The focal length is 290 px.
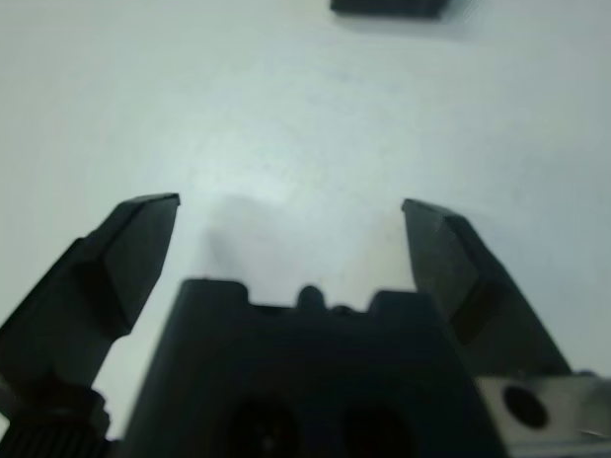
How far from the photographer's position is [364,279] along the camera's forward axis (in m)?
0.12

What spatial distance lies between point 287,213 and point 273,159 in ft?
0.09

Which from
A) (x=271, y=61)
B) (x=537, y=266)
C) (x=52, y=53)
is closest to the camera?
(x=537, y=266)

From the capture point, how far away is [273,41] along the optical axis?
14.3 centimetres

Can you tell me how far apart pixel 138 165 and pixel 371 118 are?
11.3 cm

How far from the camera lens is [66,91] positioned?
15.5 cm

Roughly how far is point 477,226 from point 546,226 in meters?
0.02

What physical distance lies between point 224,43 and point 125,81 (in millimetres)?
57

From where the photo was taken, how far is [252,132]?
13.5 centimetres

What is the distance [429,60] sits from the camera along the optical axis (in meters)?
0.13

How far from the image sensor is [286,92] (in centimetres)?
13.7

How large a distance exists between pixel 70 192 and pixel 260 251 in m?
0.11

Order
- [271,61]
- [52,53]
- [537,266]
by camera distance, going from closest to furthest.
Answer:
[537,266] → [271,61] → [52,53]

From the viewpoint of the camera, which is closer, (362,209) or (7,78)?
(362,209)

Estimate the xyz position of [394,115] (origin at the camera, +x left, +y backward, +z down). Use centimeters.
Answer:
(-3.8, -12.8, -4.9)

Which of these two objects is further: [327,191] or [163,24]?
[163,24]

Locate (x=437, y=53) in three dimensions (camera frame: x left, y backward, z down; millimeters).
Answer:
(-58, -130, -77)

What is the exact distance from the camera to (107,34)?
15.9 centimetres

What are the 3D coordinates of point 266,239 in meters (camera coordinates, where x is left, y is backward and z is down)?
(0.017, -0.124, 0.004)

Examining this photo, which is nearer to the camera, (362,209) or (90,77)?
(362,209)

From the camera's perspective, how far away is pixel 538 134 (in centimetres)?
11.8

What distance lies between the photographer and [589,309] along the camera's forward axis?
104mm

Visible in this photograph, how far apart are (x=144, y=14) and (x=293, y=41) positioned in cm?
9.1
